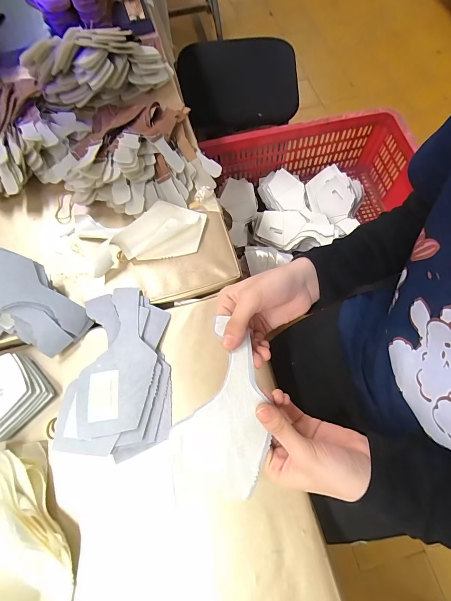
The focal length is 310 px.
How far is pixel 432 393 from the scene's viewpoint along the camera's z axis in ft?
0.942

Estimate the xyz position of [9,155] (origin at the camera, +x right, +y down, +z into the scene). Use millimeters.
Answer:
(-309, -207, 442)

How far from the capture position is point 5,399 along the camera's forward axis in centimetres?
35.4

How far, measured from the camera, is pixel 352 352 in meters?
0.430

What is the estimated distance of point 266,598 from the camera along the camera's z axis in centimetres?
30.8

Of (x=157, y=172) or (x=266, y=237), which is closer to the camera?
(x=157, y=172)

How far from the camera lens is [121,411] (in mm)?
354

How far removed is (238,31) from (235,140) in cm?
178.3

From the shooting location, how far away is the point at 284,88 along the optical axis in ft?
3.911

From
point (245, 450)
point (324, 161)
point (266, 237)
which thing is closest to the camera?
point (245, 450)

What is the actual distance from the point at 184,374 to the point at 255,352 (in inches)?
5.16

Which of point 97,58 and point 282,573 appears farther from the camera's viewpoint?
point 97,58

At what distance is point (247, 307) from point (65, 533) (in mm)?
308

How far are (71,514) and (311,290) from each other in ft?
1.165

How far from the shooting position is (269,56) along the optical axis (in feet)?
3.431

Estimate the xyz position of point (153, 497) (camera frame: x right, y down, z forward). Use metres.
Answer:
(-0.080, 0.220, 0.344)

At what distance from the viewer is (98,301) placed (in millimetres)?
410

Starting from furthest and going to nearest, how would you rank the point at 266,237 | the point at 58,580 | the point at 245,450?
the point at 266,237, the point at 58,580, the point at 245,450

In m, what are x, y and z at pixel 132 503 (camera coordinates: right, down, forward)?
(-0.102, 0.224, 0.341)

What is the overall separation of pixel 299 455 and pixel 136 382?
0.664 feet

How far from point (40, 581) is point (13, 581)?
0.088 feet

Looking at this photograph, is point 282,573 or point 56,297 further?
point 56,297

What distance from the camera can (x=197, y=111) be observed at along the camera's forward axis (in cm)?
119.2
